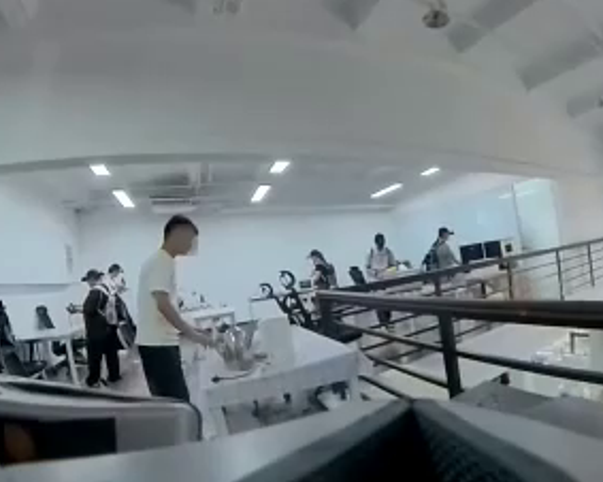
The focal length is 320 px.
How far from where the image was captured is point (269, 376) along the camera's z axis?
1532mm

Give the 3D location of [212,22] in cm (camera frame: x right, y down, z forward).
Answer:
(-85.8, -179.8, 252.7)

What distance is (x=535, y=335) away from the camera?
11.279ft

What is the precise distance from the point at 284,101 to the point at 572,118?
498.2 cm

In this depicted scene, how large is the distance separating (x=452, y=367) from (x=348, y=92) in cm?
262.1

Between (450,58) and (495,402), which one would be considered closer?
(495,402)

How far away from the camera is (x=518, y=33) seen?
280.2 centimetres

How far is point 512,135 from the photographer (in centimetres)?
354.9

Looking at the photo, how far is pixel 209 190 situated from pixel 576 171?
6710mm

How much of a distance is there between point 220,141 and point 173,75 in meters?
0.677

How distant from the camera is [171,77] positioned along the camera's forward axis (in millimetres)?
2503

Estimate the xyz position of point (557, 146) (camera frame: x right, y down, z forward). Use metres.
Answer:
(3.909, -1.564, 3.846)

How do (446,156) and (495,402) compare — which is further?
(446,156)

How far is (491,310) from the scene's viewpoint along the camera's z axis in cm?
97.1

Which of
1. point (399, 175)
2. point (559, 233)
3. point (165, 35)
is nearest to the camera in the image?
point (165, 35)

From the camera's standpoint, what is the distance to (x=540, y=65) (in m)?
3.293

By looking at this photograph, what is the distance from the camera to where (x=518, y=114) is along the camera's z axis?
363.3 centimetres

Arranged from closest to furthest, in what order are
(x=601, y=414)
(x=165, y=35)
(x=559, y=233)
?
(x=601, y=414) → (x=165, y=35) → (x=559, y=233)

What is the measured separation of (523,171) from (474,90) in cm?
142.0

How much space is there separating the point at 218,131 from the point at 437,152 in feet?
7.145

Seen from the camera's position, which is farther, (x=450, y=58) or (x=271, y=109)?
(x=450, y=58)

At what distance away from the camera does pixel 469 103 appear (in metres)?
3.365

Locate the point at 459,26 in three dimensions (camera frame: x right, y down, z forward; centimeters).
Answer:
(162.8, -250.8, 295.3)
